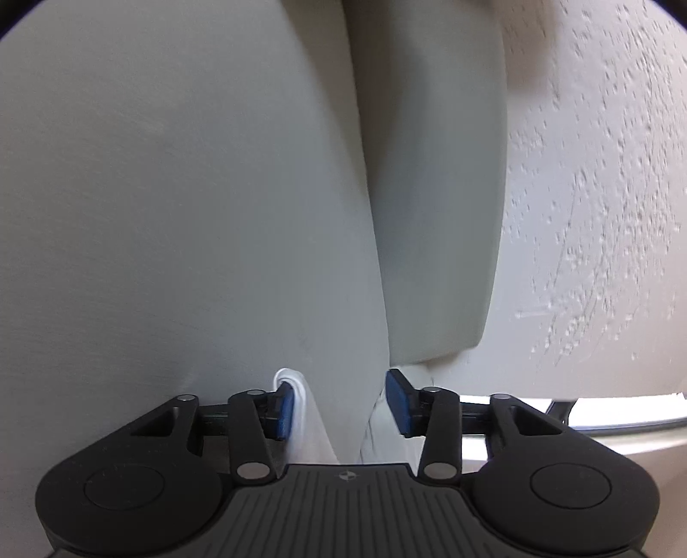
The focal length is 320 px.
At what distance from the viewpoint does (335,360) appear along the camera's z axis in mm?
312

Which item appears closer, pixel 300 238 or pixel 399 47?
pixel 300 238

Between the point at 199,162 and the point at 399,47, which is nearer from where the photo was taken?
the point at 199,162

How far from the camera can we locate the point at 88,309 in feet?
0.222

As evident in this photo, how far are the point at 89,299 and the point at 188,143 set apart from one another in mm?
70

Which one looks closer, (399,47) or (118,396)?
(118,396)

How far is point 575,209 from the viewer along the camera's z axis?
0.568m

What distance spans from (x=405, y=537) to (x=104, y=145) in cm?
12.0

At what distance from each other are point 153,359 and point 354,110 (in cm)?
35.8

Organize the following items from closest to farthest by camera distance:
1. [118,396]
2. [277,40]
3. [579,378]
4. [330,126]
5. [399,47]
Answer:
[118,396] → [277,40] → [330,126] → [399,47] → [579,378]

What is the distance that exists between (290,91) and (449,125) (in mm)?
364

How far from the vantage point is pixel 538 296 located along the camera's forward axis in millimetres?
728

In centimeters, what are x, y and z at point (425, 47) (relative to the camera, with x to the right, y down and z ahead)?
(11.9, -39.0, 36.5)

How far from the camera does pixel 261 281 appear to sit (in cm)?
16.4

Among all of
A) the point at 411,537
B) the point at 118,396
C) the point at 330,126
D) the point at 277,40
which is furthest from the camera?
the point at 330,126

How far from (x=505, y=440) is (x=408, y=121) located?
0.486 m

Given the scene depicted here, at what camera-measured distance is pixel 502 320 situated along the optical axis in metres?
0.806

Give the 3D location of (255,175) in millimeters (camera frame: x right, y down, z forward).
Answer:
(-49, -66, 153)

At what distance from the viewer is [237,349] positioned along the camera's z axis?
5.61 inches

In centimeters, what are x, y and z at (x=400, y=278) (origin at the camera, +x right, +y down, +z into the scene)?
(9.9, -4.3, 59.9)

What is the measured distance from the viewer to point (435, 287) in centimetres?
62.3

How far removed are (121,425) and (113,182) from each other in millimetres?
75

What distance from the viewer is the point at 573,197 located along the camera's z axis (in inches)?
21.83
